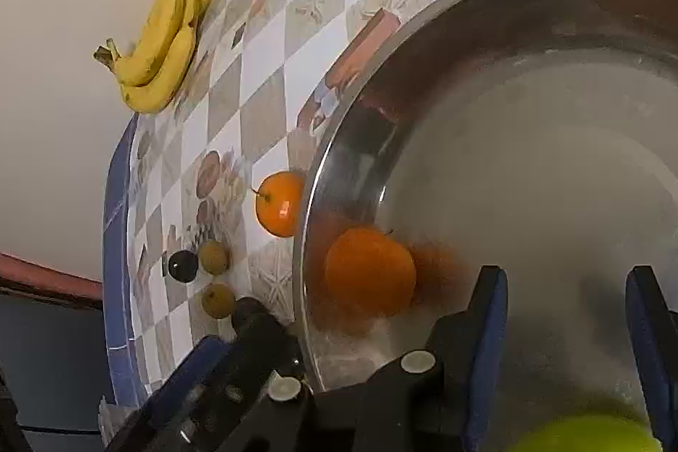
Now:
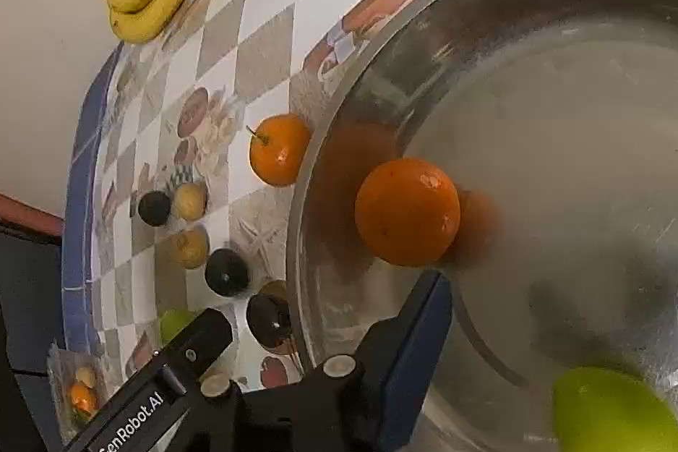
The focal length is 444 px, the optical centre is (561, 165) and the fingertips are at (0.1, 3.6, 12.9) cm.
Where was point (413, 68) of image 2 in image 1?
[382, 119]
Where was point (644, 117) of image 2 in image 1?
[594, 137]
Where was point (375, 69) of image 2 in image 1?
[348, 125]
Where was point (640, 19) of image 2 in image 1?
[582, 39]
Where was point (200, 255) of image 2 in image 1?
[226, 306]
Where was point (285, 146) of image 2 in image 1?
[286, 201]
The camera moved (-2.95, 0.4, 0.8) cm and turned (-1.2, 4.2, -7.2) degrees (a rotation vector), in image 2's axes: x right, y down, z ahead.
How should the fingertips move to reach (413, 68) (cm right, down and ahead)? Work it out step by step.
Same point in image 1: (382, 119)
Lens distortion: small
Corrected for the turn = (382, 119) rotated by (1.2, -4.2, 7.2) degrees = (351, 83)
Disparity in x = 351 - 413 = -62 px
Pixels from centre = 351 - 561 = -210 px
Depth = (focal length * move right - pixels from centre * move ahead) / disparity = (444 * (-2.95) - (-210) * 0.8) / (-62) = (-1309.8 - (-168)) / (-62) = -1141.8 / (-62) = 18.4 cm
Right of the camera ≈ -6.5 cm
Down from the camera ≈ -4.3 cm
Offset = (right, down, depth) - fingertips = (-6.5, -4.3, 18.4) - (0.1, 3.6, 12.9) = (-6.6, -7.9, 5.5) cm
Between the fingers? no
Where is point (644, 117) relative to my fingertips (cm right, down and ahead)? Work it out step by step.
Same point in image 1: (594, 137)
Lens distortion: small
Corrected for the turn = (594, 137) rotated by (1.2, -4.2, 7.2) degrees = (565, 130)
Disparity in x = 565 - 644 = -79 px
Pixels from centre = 565 - 561 = 4 px
Depth = (focal length * move right - pixels from centre * move ahead) / disparity = (444 * (-2.95) - 4 * 0.8) / (-79) = (-1309.8 - 3.2) / (-79) = -1313 / (-79) = 16.6 cm
Right of the camera = (x - centre x) * depth / focal length = (644 - 561) * 16.6 / 444 = 3.1 cm
Down from the camera = (y - centre y) * depth / focal length = (117 - 165) * 16.6 / 444 = -1.8 cm
Offset = (right, down, depth) - fingertips = (3.1, -1.8, 16.6) - (0.1, 3.6, 12.9) = (3.0, -5.4, 3.7) cm
Between the fingers? no
